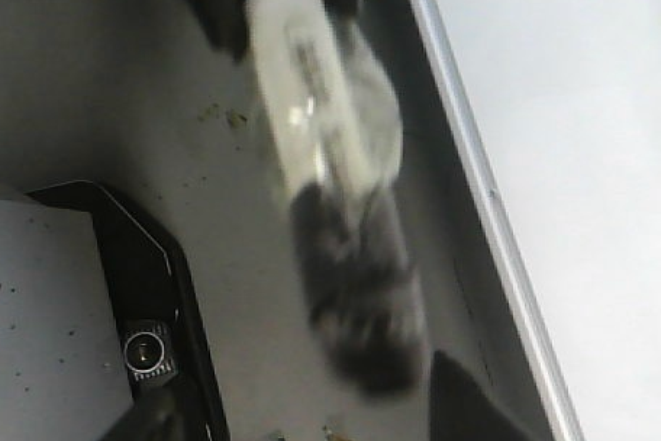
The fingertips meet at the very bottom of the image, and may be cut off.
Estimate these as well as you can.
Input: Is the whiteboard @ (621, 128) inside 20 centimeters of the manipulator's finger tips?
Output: no
